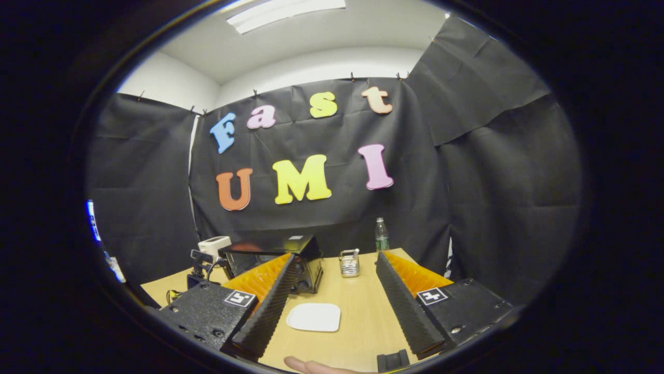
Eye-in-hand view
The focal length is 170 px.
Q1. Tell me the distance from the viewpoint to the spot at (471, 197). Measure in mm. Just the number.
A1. 627

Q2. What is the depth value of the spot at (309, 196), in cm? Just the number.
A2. 98.9

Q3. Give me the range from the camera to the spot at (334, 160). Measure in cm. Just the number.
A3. 101.0

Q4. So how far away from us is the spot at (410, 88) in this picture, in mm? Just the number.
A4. 937

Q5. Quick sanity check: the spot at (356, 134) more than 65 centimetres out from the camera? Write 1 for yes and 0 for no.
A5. 1

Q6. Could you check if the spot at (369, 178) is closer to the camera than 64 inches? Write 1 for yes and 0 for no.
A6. 1

